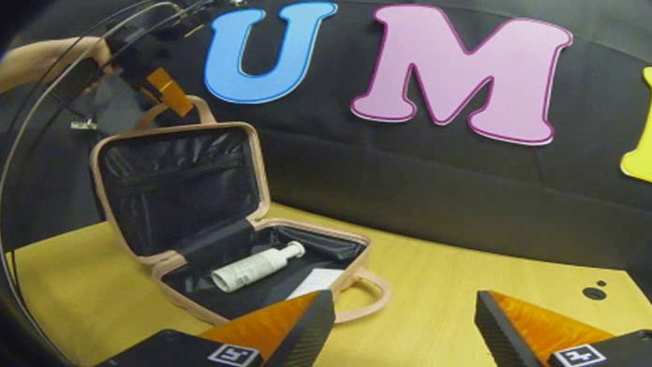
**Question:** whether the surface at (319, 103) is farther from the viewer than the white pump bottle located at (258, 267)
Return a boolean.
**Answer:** true

